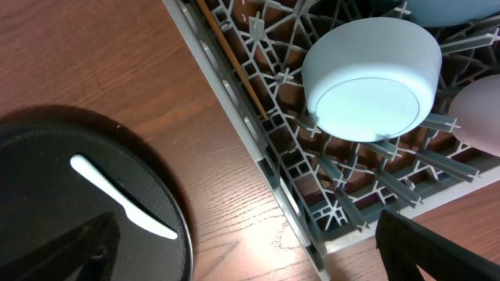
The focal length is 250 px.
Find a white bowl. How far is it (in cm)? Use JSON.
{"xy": [372, 65], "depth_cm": 18.4}
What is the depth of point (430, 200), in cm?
29.5
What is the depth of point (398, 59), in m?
0.181
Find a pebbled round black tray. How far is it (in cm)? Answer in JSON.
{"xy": [51, 200], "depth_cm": 35.3}
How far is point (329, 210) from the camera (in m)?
0.318
